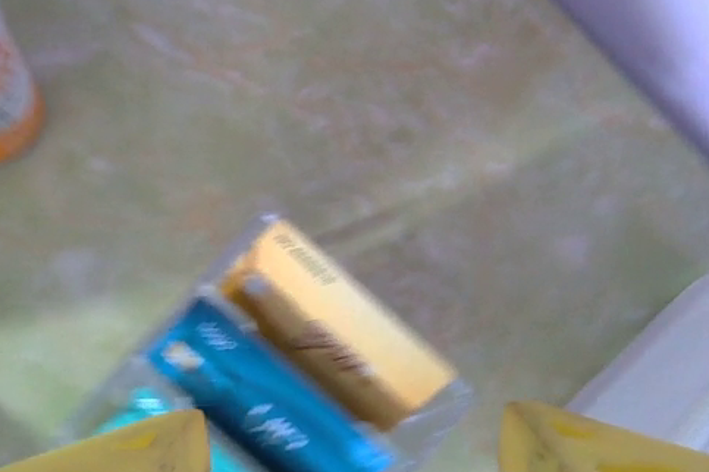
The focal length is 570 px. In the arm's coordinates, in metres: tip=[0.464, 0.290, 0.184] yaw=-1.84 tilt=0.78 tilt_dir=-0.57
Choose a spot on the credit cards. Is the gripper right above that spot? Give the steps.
Credit cards: at (294, 364)
Spot straight below the gripper: (259, 413)
Offset right in the image ≈ 0.014 m
Offset up in the image ≈ 0.017 m
Image right, in the arm's axes = (cos(yaw), sin(yaw)) = (cos(-1.84), sin(-1.84)) = (-0.266, -0.964)
Image up, in the arm's axes = (-sin(yaw), cos(yaw)) = (0.964, -0.266)
Move = offset right · image right + offset up · image up = 0.014 · (-0.266, -0.964) + 0.017 · (0.964, -0.266) = (0.013, -0.018) m
Goal = tip + move = (0.464, 0.290) + (0.013, -0.018) = (0.477, 0.272) m
Length of the move = √(0.013² + (-0.018)²) = 0.022 m
Lined up (within 0.02 m)? 0.022 ≥ 0.02, so no
